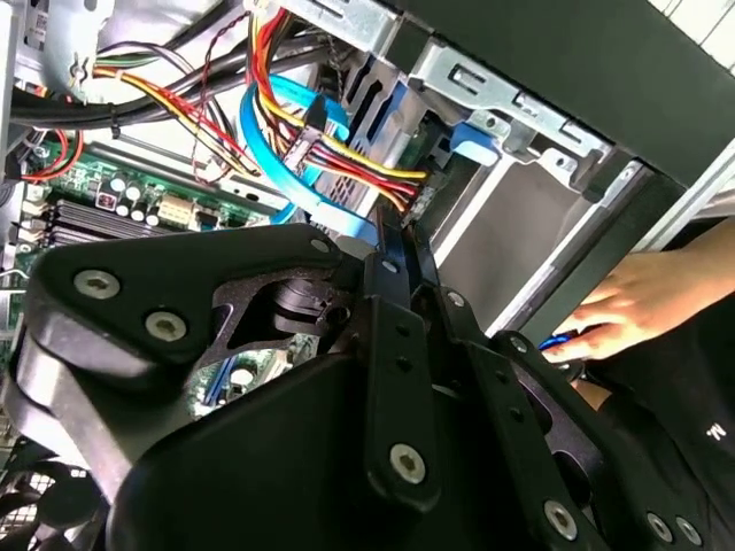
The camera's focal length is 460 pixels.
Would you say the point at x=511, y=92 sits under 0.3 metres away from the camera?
Yes

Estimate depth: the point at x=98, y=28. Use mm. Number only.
197

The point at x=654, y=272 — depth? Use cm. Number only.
41.9

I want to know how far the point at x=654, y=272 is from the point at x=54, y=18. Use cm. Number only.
47.3

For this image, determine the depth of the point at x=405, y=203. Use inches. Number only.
6.6

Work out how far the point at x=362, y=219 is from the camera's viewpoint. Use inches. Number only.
6.1

